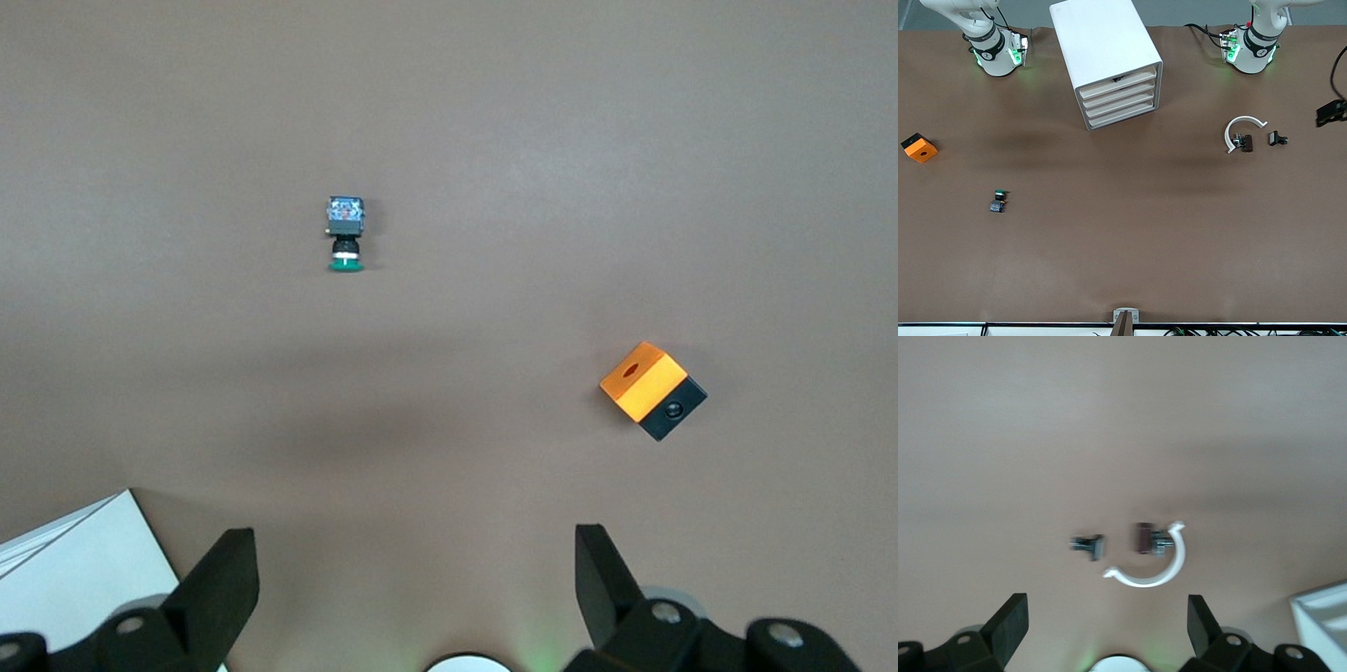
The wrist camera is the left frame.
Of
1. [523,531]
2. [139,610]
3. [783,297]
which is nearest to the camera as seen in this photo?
[139,610]

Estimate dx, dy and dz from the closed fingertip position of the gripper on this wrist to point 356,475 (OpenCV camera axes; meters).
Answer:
(-0.106, 0.107, 0.495)

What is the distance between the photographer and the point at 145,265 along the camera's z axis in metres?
0.624

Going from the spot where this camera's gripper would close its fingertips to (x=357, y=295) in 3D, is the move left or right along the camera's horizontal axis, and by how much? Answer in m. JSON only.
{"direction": "left", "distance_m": 0.098}

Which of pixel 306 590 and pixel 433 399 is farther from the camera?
pixel 306 590

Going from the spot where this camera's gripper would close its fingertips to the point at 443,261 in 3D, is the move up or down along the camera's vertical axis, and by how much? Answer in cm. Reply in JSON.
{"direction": "up", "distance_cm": 14.7}

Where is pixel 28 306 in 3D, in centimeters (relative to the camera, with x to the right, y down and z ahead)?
(-50.2, -3.7, 63.7)

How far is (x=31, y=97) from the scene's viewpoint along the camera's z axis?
0.596m

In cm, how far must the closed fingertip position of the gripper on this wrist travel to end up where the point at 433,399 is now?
47.6

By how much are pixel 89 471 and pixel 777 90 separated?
0.909 meters

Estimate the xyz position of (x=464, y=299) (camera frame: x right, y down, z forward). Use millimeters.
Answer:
(13, -43, 618)

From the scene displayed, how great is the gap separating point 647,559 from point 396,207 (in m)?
0.521

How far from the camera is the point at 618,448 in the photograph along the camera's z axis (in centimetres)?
64.2

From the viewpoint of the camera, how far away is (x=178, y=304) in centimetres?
63.1

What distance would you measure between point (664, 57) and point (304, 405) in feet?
1.813

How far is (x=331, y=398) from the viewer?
2.111 feet

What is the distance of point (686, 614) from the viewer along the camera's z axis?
0.339 ft

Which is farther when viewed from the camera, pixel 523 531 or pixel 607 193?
pixel 523 531

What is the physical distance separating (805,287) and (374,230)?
48.7 centimetres

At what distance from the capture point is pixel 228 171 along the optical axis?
60.2cm

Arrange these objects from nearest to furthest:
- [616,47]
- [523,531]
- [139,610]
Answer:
[139,610] → [616,47] → [523,531]

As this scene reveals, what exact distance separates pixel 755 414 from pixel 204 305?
65.4cm

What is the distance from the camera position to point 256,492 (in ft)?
2.189

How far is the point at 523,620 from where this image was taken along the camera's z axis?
685 mm

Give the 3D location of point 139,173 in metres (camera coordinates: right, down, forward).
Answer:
(-0.352, -0.185, 0.606)

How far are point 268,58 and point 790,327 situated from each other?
0.649 m

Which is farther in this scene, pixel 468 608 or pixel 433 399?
pixel 468 608
